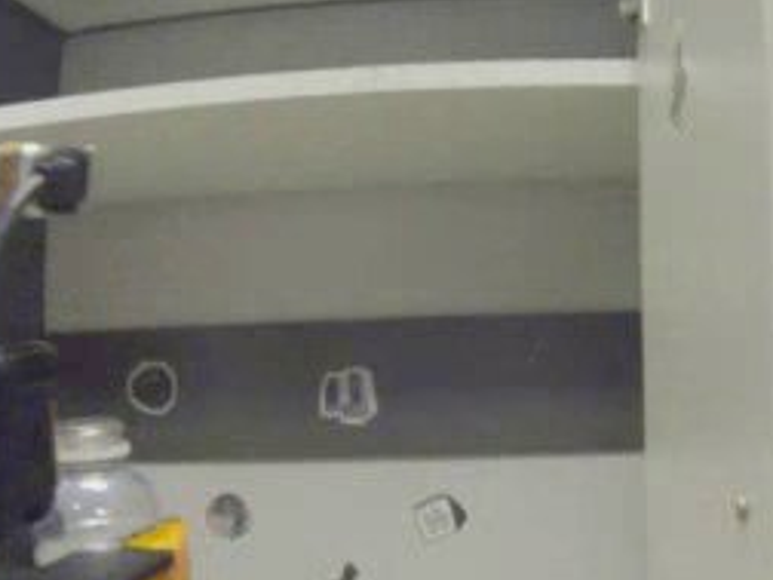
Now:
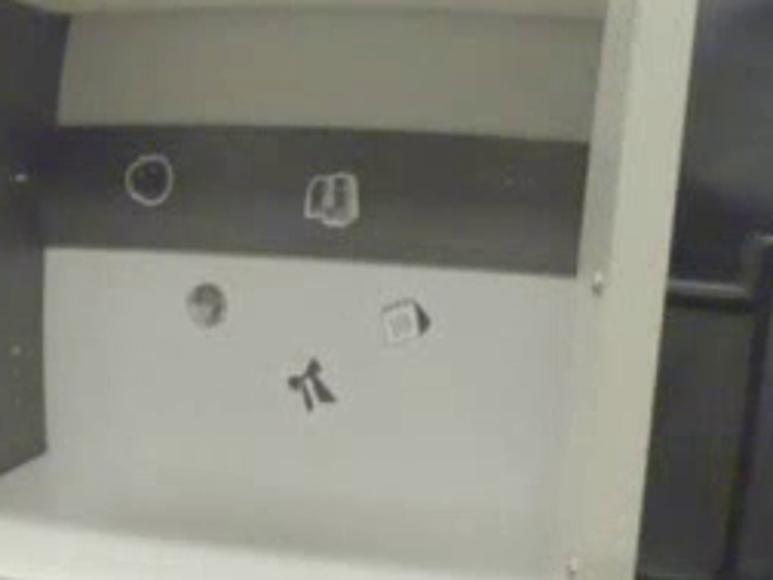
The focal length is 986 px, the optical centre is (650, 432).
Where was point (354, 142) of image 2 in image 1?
[362, 333]
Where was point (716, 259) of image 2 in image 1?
hidden
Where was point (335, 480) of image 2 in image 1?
out of view
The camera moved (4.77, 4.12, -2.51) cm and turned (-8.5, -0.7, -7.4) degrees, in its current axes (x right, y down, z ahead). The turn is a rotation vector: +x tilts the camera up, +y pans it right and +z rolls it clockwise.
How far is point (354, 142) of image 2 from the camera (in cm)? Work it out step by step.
Same point in image 1: (362, 333)
Lens distortion: too large to triangulate
Estimated depth ≈ 73.6 cm
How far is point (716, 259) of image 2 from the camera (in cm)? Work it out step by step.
Same point in image 1: hidden, so can't triangulate
Estimated depth ≈ 109.4 cm
